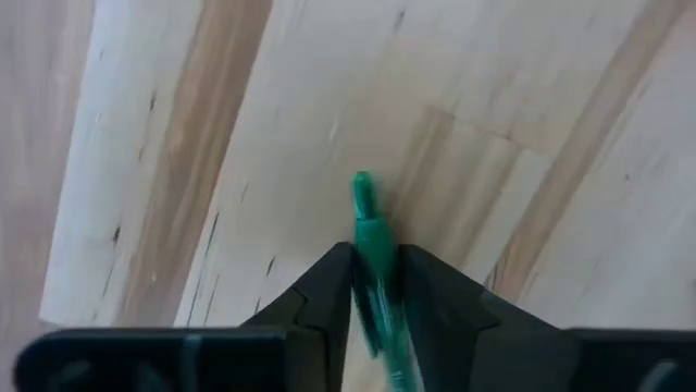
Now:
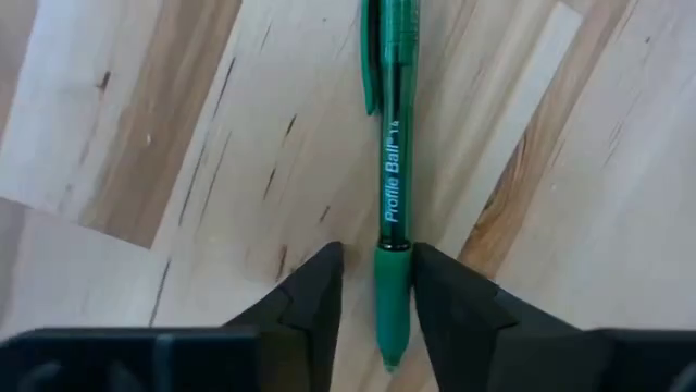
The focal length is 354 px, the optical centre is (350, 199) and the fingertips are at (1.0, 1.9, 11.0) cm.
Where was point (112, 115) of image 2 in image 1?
[124, 259]
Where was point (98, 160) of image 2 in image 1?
[116, 293]
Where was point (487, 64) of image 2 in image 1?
[453, 210]
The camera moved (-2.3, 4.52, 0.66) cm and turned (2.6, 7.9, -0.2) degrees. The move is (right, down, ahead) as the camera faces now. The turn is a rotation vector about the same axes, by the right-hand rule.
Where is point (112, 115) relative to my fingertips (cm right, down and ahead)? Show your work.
In image 1: (124, 259)
Lens distortion: small
Corrected for the turn = (124, 259) rotated by (-2.6, -7.9, 0.2) degrees = (45, 282)
Parallax in y = 282 - 115 = 167 px
Pixels from centre = 282 - 199 = 83 px
Depth = (focal length × move down - pixels from centre × move ahead) / parallax = (354 × 4.52 - 83 × 0.66) / 167 = (1600.08 - 54.78) / 167 = 1545.3 / 167 = 9.3 cm
Right of the camera = (x - centre x) × depth / focal length = (112 - 350) × 9.3 / 354 = -6.3 cm
Down from the camera = (y - centre y) × depth / focal length = (115 - 199) × 9.3 / 354 = -2.2 cm
Offset = (right, down, depth) - fingertips = (-6.3, -2.2, 9.3) - (1.0, 1.9, 11.0) = (-7.3, -4.1, -1.7) cm
Would the fingertips close on that exact spot? no
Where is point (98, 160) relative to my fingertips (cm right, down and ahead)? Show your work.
In image 1: (116, 293)
Lens distortion: small
Corrected for the turn = (116, 293) rotated by (-2.6, -7.9, 0.2) degrees = (34, 321)
Parallax in y = 321 - 160 = 161 px
Pixels from centre = 321 - 199 = 122 px
Depth = (focal length × move down - pixels from centre × move ahead) / parallax = (354 × 4.52 - 122 × 0.66) / 161 = (1600.08 - 80.52) / 161 = 1519.56 / 161 = 9.4 cm
Right of the camera = (x - centre x) × depth / focal length = (98 - 350) × 9.4 / 354 = -6.7 cm
Down from the camera = (y - centre y) × depth / focal length = (160 - 199) × 9.4 / 354 = -1.0 cm
Offset = (right, down, depth) - fingertips = (-6.7, -1.0, 9.4) - (1.0, 1.9, 11.0) = (-7.7, -2.9, -1.6) cm
Would the fingertips close on that exact spot? no
